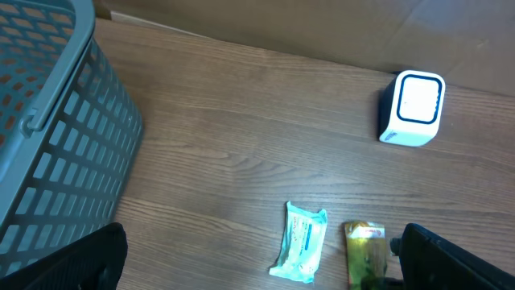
fingertips to the packet at column 295, row 267 (m): 0.378
